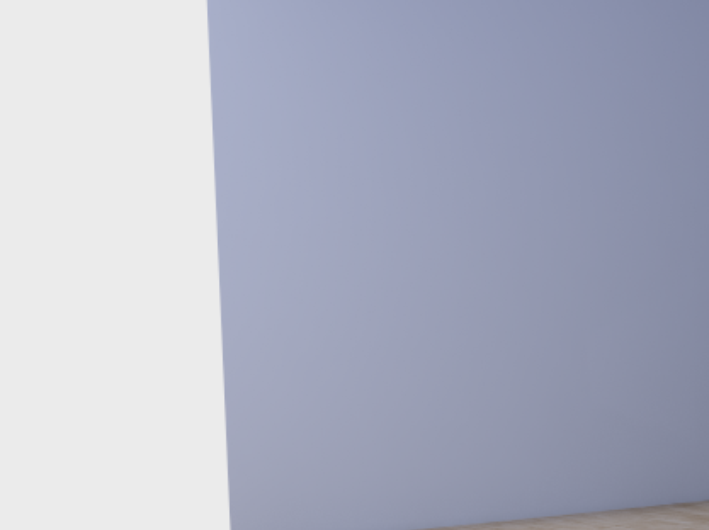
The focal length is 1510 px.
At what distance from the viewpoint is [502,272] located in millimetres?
6609

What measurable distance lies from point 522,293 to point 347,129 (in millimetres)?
1061

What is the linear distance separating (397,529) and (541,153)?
1789 millimetres

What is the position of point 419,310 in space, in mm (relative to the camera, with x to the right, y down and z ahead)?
(277, 193, 6444)

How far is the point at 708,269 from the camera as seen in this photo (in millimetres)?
7027

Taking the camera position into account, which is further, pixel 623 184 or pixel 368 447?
pixel 623 184

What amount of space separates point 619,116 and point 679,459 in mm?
1617

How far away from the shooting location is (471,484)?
6.47 m

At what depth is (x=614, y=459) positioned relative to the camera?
6755 millimetres

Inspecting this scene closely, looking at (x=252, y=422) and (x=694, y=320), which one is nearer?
(x=252, y=422)

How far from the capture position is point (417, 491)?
6375mm

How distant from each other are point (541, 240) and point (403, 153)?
0.75m

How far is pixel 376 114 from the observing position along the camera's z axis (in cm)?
644

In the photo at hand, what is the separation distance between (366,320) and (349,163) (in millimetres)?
658

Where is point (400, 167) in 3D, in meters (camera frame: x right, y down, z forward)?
(0.20, -0.41, 6.46)

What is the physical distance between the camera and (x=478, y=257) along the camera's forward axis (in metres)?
6.57

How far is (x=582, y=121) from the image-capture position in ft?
22.4

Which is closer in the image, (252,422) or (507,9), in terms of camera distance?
(252,422)

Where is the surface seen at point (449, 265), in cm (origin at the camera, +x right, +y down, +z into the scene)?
(41, 0, 651)

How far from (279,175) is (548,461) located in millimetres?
1734

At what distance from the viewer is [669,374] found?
6.90 metres
